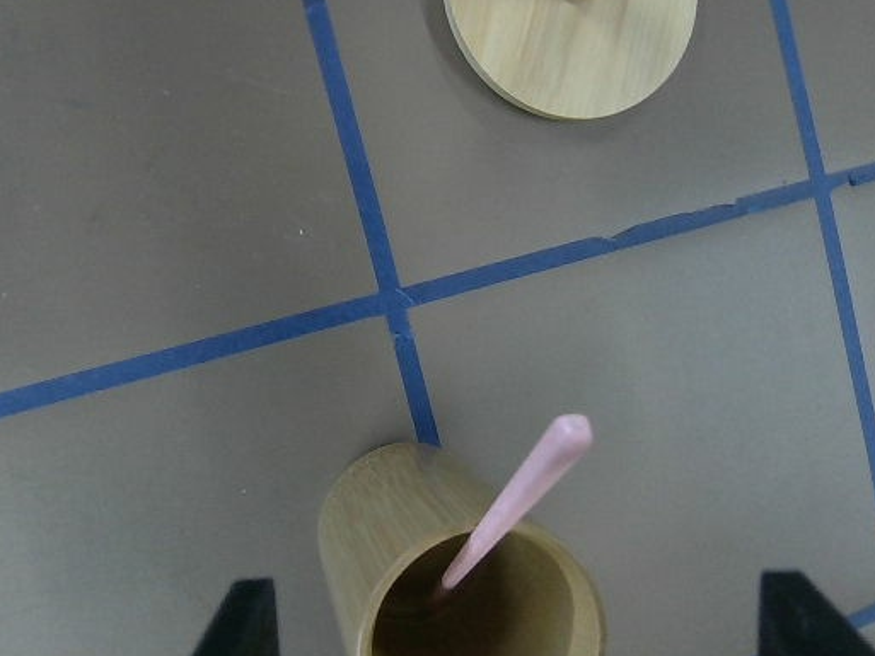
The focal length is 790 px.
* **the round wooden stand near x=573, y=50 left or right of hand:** right
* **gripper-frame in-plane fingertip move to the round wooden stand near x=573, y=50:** right 4 centimeters, up 16 centimeters
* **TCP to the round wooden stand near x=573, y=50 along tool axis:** 23 centimeters
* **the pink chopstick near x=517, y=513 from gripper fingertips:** 5 centimeters
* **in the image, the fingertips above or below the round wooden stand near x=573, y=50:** below
